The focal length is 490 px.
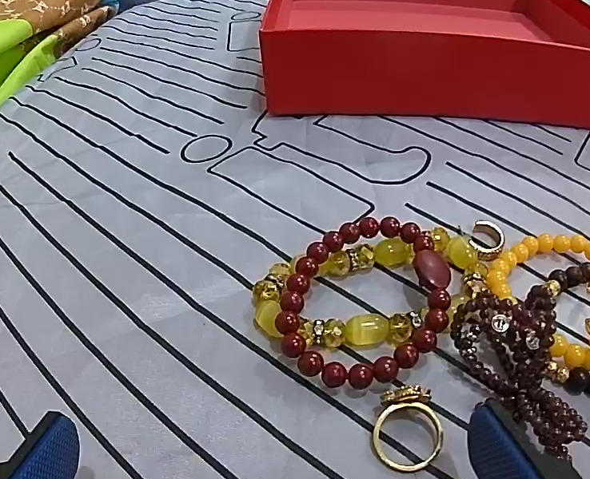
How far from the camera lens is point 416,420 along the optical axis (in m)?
0.134

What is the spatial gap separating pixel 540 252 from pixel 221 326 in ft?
0.421

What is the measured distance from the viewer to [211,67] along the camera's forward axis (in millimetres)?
321

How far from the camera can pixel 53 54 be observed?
0.411m

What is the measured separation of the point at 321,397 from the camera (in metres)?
0.141

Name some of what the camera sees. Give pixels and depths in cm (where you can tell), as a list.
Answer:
- dark purple bead strand (517,358)
- empty red box (453,46): 21.9 cm
- gold ring (407,433)

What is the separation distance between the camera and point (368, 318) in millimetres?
156

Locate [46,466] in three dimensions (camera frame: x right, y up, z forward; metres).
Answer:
(-0.056, -0.051, 0.092)

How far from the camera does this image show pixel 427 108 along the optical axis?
0.819 feet

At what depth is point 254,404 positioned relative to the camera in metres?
0.140

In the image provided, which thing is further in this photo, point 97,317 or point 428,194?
point 428,194

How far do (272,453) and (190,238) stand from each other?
0.316ft

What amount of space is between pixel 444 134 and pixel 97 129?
0.633ft

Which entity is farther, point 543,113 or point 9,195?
point 543,113

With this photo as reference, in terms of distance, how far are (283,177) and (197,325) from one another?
0.086 m

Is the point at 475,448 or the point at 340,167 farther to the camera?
the point at 340,167

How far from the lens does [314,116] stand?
26.1cm

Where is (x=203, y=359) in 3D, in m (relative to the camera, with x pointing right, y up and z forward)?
(-0.029, -0.038, 0.152)
